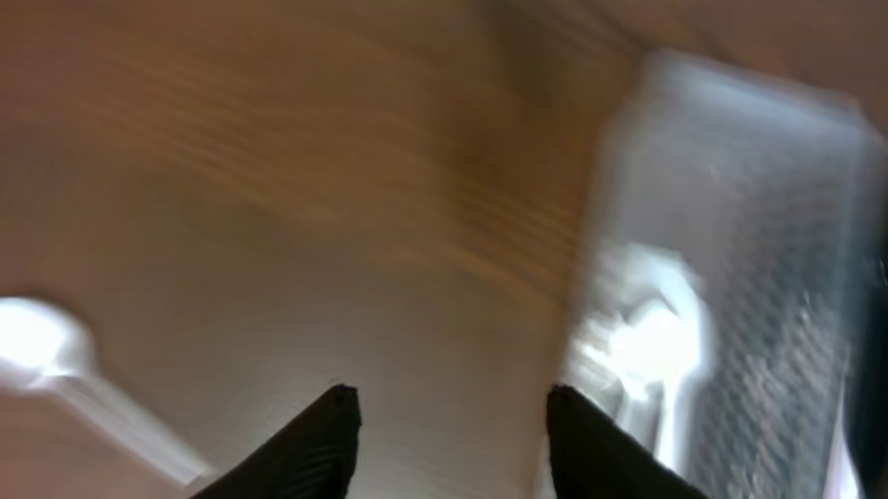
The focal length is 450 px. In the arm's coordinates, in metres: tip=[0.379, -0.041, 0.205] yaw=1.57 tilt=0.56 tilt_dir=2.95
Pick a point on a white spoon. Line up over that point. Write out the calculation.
White spoon: pixel (47, 354)
Spot straight below the gripper: (408, 329)
Gap right in the image ≈ -0.227 m
Gap up in the image ≈ -0.016 m
Image right, in the arm's axes = (cos(yaw), sin(yaw)) = (cos(1.57), sin(1.57)) = (0.001, 1.000)
Image up, in the arm's axes = (-sin(yaw), cos(yaw)) = (-1.000, 0.001)
Move = gap right × image right + gap up × image up = -0.227 × (0.001, 1.000) + (-0.016) × (-1.000, 0.001) = (0.016, -0.227) m
Target = tip + move = (0.379, -0.041) + (0.016, -0.227) = (0.395, -0.268) m
Distance to move = √(0.016² + (-0.227)²) = 0.228 m
Lined up before the move (within 0.02 m)? 0.228 ≥ 0.02, so no
